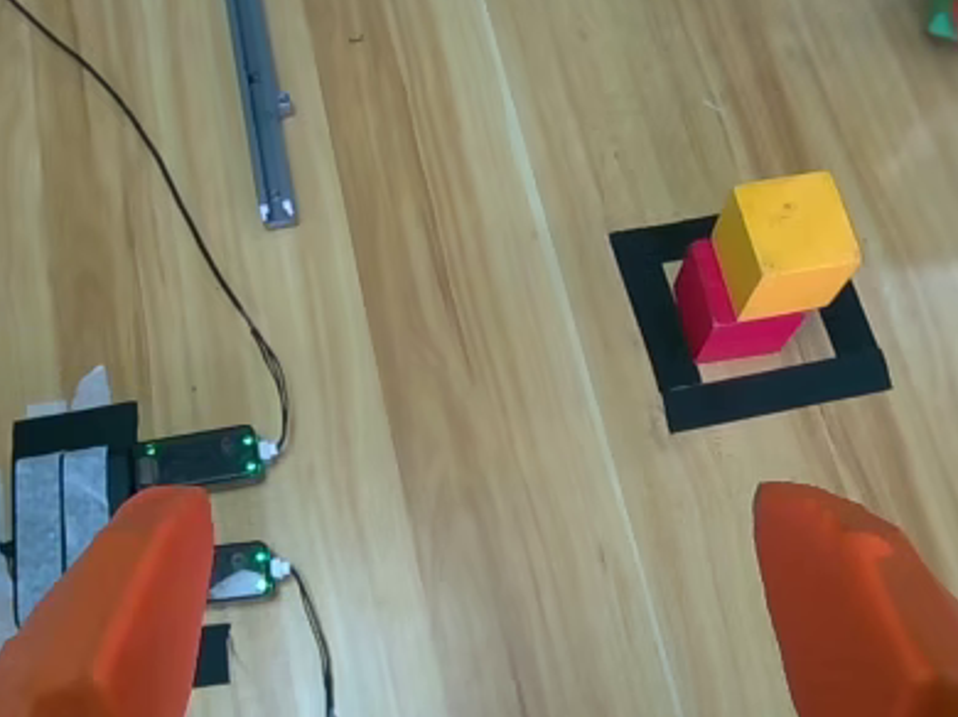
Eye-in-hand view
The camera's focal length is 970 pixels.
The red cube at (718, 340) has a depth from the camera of 0.407 meters.
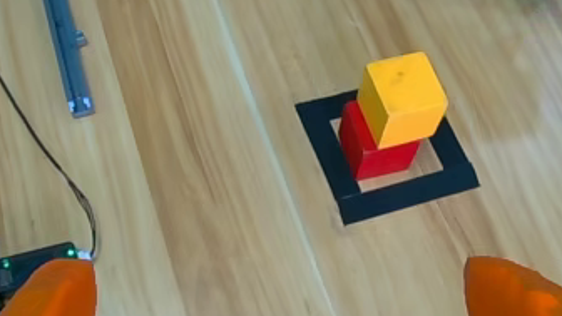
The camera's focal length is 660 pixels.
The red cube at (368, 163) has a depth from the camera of 0.438 meters.
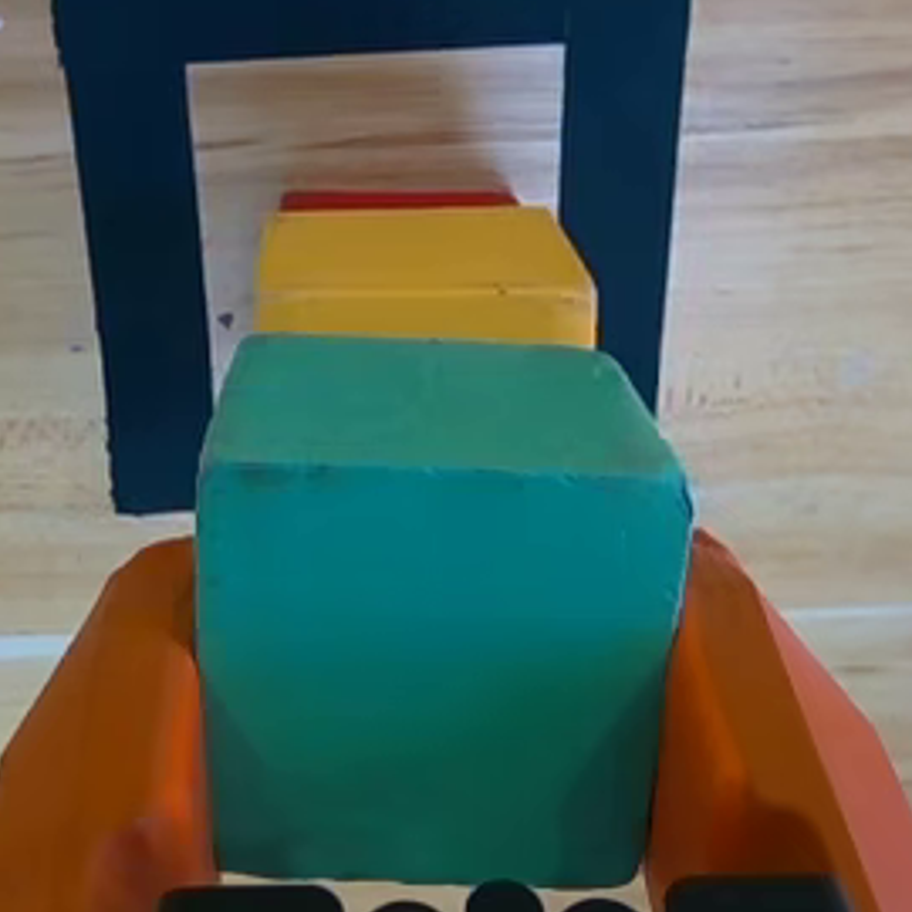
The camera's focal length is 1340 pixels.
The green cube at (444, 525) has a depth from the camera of 0.110 meters.
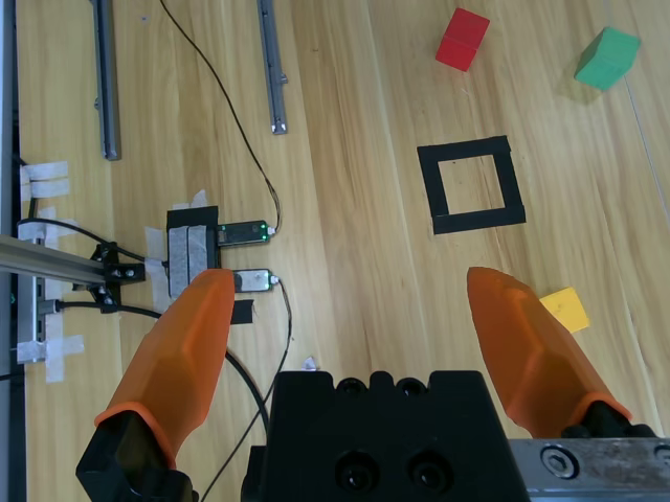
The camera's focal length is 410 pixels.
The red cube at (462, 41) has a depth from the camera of 0.443 meters.
